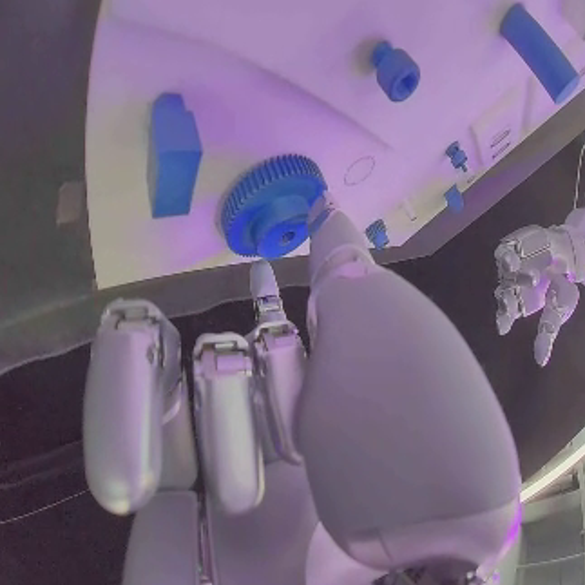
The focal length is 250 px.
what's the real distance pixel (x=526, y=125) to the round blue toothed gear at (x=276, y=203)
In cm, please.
approximately 29.0 cm

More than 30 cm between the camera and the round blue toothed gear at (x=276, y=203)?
no

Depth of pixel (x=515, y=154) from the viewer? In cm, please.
approximately 24.1 cm

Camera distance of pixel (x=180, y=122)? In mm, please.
approximately 59 mm

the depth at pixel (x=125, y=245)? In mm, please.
approximately 107 mm

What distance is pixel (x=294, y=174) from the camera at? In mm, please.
approximately 108 mm

